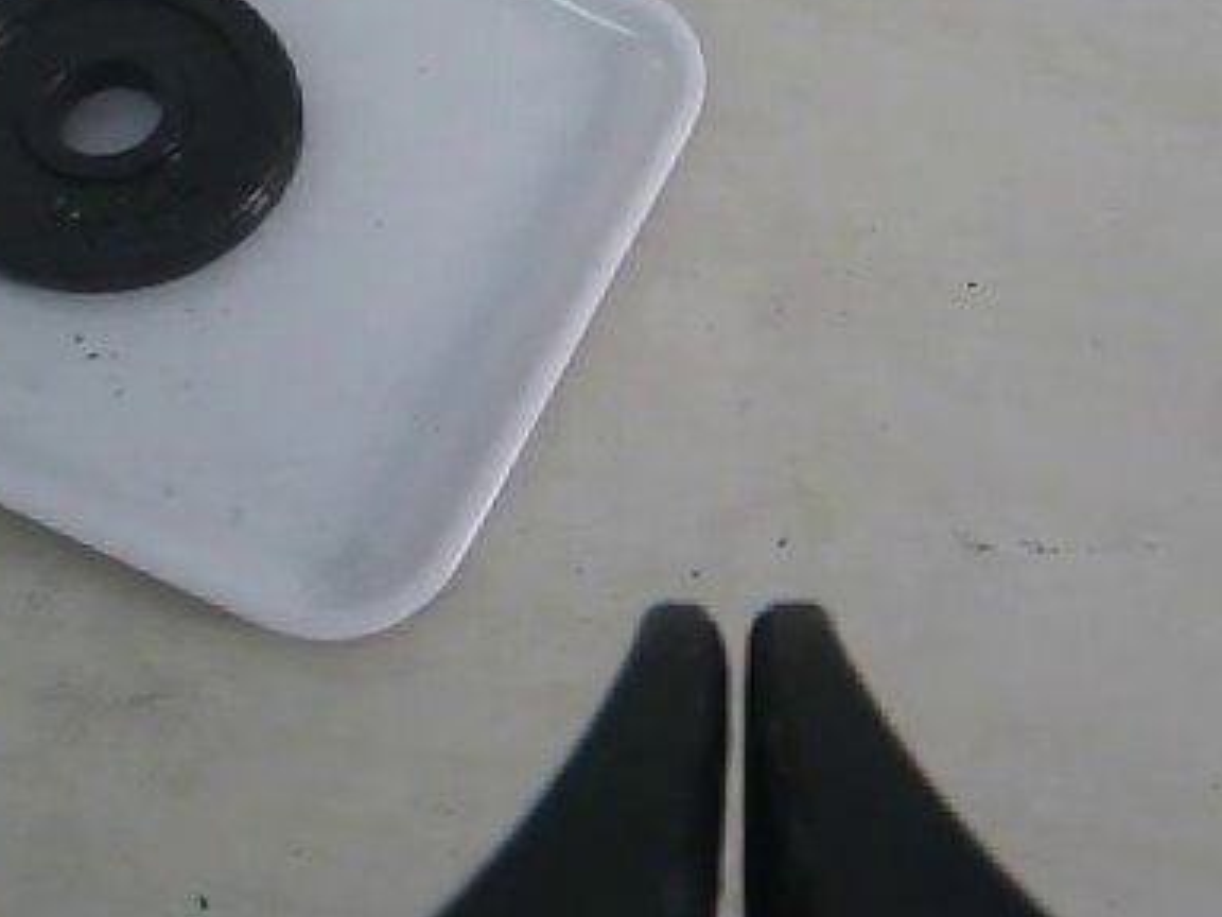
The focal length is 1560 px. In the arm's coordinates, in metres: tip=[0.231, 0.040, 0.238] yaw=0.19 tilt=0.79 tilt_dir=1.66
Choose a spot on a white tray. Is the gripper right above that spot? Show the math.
White tray: at (284, 431)
Going straight down, the gripper lands at: (622, 902)
Gap right in the picture ≈ -0.085 m
Gap up in the picture ≈ 0.103 m
Picture right, in the arm's axes = (cos(yaw), sin(yaw)) = (cos(0.19), sin(0.19)) = (0.982, 0.189)
Picture up, in the arm's axes = (-sin(yaw), cos(yaw)) = (-0.189, 0.982)
Move = gap right · picture right + gap up · picture up = -0.085 · (0.982, 0.189) + 0.103 · (-0.189, 0.982) = (-0.103, 0.085) m
Target = tip + move = (0.231, 0.040) + (-0.103, 0.085) = (0.128, 0.125) m
Distance to move = √((-0.103)² + 0.085²) = 0.134 m
Lined up (within 0.02 m)? 0.134 ≥ 0.02, so no
